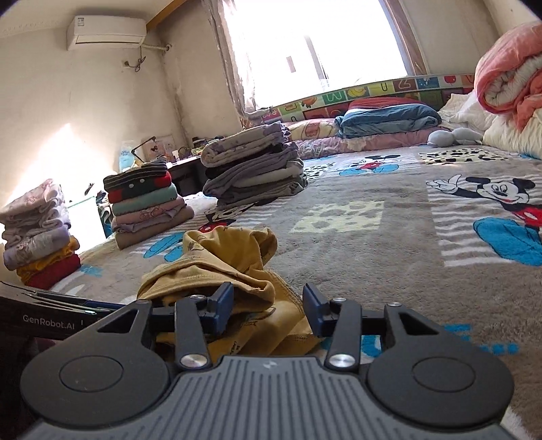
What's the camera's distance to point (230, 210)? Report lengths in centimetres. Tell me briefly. Point (230, 210) has a depth from the camera of 65.9 cm.
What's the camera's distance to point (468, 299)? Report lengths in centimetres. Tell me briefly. Point (468, 299) has a depth from the camera of 15.0 cm.
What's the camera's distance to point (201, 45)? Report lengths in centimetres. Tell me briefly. Point (201, 45) has a depth from the camera of 188.8 cm.
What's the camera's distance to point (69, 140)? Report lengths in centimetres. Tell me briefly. Point (69, 140) has a depth from the camera of 140.9 cm.
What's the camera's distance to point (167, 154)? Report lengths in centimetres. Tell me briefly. Point (167, 154) has a depth from the camera of 223.8 cm.
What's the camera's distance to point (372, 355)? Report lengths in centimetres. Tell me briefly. Point (372, 355) has a depth from the camera of 14.6 cm.
